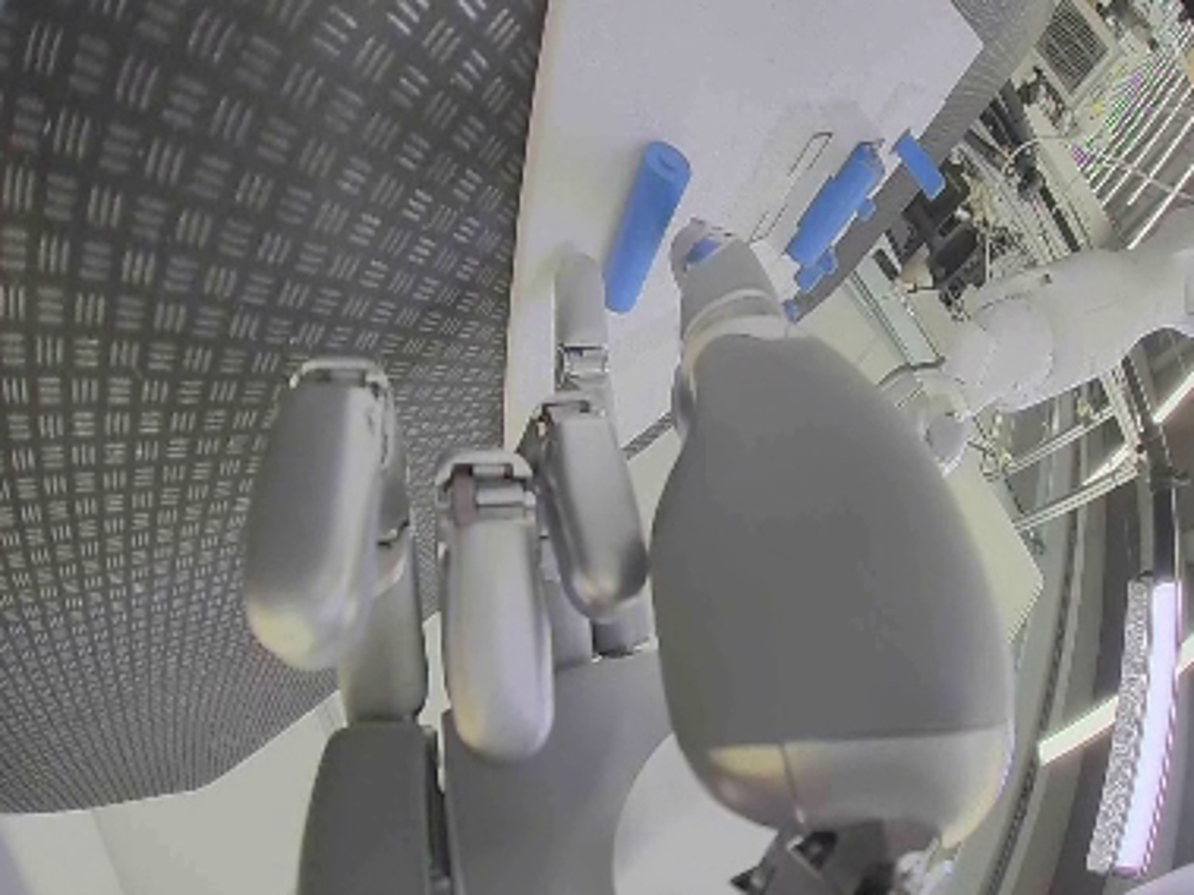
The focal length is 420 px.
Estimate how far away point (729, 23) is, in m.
0.096
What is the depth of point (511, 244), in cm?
11.3
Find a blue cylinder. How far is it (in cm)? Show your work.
Position in the image: (660, 181)
Edges: (615, 311), (672, 147)
Size in pixels = √((672 - 615)² + (311 - 147)²) = 174 px
True size ≈ 4.9 cm
Distance = focal length · true size / size in pixels = 420 · 4.9 / 174 = 11.8 cm
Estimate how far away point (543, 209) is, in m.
0.104
